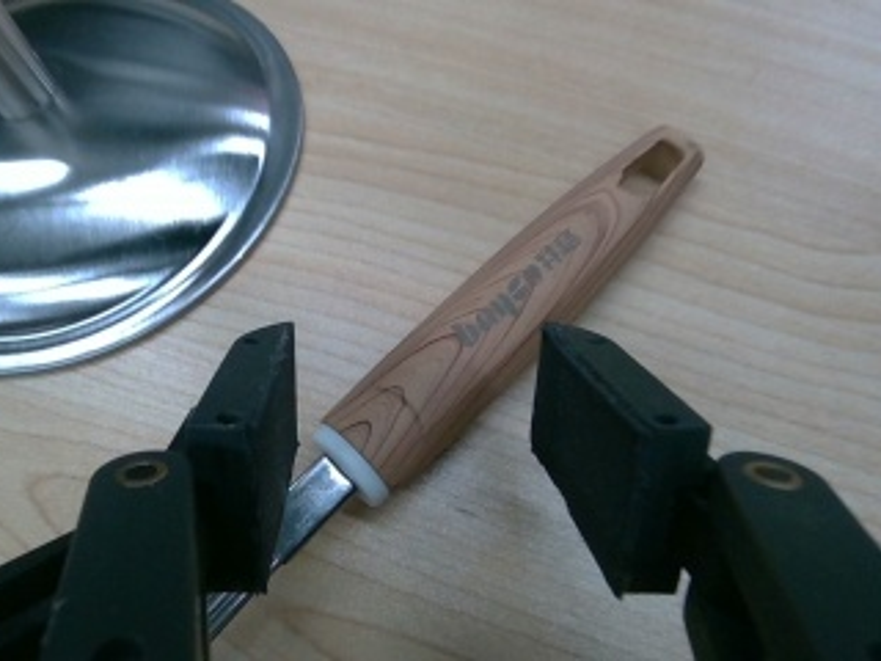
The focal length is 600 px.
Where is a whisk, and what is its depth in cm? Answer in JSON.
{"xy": [513, 323], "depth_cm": 13.0}
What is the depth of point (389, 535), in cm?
12.8
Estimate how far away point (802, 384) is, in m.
0.135
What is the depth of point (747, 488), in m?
0.063
